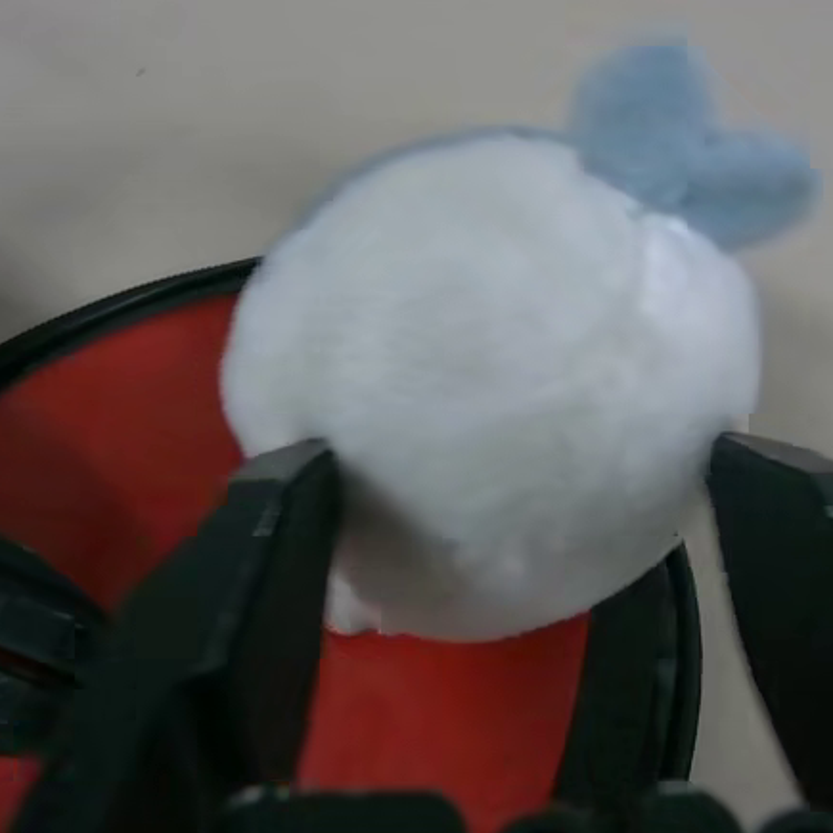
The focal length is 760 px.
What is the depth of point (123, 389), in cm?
16.4
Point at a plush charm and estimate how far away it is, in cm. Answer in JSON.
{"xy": [508, 316], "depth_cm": 9.2}
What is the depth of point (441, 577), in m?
0.10
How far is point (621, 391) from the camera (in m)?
0.09
